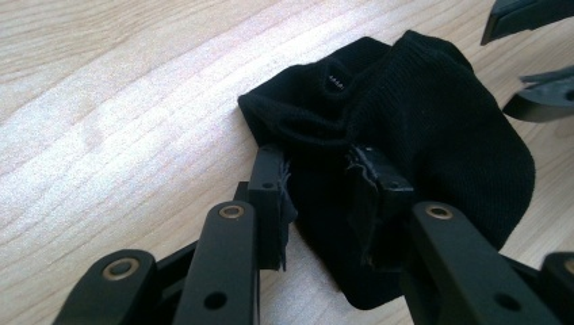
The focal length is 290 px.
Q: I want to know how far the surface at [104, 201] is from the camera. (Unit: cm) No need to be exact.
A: About 10 cm from the camera.
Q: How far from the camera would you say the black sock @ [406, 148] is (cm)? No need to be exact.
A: The depth is 9 cm.
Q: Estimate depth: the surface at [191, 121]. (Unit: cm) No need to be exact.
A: That's 11 cm.
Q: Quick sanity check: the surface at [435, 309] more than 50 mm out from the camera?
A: yes
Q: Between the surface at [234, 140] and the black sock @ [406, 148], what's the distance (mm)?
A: It's about 60 mm.
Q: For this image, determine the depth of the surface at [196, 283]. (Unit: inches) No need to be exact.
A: Looks like 2 in.
